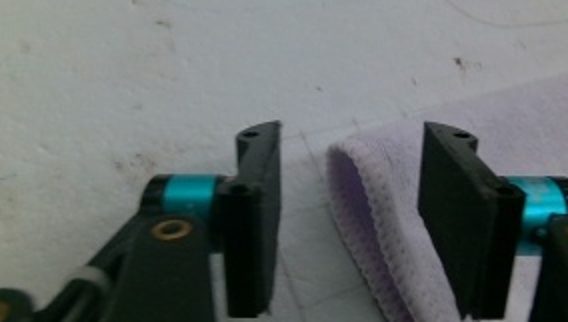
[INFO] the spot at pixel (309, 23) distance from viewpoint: 0.164 m
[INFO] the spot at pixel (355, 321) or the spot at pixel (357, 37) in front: the spot at pixel (355, 321)
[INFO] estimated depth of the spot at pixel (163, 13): 0.150 m
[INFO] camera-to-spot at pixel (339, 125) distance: 0.141 m
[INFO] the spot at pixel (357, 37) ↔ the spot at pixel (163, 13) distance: 0.072 m
